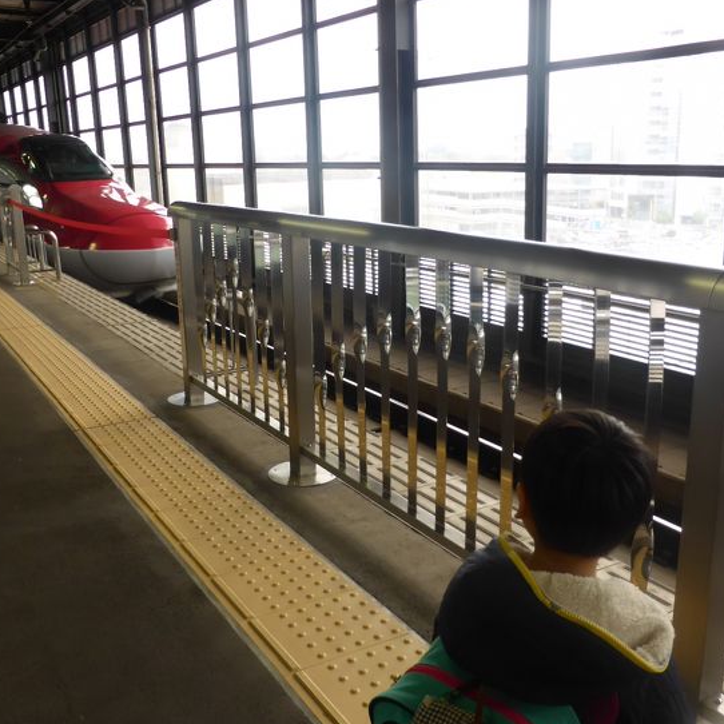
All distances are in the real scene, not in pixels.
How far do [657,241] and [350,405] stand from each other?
2.90 meters

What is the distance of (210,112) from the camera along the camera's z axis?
11698 millimetres

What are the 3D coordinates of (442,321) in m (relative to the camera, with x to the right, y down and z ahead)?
(0.19, -0.10, 1.89)

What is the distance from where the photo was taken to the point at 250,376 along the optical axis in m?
2.99

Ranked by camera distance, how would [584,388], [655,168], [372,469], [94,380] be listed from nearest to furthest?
1. [372,469]
2. [94,380]
3. [655,168]
4. [584,388]

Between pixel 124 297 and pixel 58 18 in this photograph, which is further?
pixel 58 18

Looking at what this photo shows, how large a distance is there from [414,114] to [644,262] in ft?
22.1

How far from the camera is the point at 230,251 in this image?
2.95 m

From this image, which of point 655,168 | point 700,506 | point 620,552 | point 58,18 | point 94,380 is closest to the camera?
point 700,506

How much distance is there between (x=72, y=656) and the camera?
1731 millimetres

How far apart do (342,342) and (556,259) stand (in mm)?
1056

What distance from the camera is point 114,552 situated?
7.18ft

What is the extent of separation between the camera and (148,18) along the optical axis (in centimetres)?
1284

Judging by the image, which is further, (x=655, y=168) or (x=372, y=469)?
(x=655, y=168)

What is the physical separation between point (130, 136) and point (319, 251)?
13.8 m

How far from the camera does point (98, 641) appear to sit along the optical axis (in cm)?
178

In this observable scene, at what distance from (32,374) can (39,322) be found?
1.42 m

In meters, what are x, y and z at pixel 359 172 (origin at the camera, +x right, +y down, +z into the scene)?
(-0.02, -2.04, 8.70)

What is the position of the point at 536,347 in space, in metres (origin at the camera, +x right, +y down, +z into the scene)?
(1.46, -0.12, 6.74)

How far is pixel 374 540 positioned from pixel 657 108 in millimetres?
4303

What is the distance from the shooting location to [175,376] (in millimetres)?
3996

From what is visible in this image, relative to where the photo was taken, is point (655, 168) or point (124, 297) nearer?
point (655, 168)

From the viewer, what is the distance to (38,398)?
3626mm
